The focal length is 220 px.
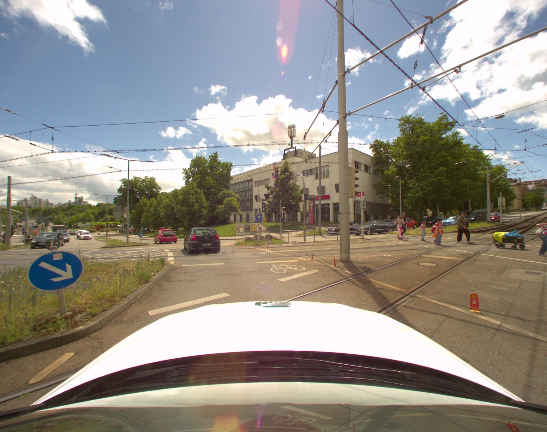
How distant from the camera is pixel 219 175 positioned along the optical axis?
180ft

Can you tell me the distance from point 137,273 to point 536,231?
44.8ft

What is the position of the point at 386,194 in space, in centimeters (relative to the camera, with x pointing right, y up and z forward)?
(2259, 423, 4452)

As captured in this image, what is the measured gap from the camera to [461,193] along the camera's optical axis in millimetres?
40691

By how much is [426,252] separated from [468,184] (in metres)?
42.9

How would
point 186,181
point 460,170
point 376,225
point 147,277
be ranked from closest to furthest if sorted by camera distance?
point 147,277 < point 376,225 < point 460,170 < point 186,181

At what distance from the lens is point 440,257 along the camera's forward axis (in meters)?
8.38

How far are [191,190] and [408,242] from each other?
32366 mm

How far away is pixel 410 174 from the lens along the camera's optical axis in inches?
1519

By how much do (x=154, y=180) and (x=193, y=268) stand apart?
75.3m

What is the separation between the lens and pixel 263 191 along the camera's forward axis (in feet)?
172

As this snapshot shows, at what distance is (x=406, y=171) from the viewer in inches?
1521

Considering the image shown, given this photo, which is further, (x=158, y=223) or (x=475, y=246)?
(x=158, y=223)

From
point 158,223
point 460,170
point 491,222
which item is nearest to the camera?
point 491,222

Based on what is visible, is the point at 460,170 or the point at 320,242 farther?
the point at 460,170

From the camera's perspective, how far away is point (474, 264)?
23.1 feet

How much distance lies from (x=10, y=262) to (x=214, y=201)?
39.2 meters

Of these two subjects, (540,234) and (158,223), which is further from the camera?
(158,223)

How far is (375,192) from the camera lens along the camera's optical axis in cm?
4102

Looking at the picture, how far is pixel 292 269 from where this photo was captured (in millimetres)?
7165

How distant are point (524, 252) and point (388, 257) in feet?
17.4

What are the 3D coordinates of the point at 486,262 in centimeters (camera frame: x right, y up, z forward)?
(678, -149, 712)

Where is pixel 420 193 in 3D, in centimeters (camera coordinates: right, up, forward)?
(2072, 313, 3153)
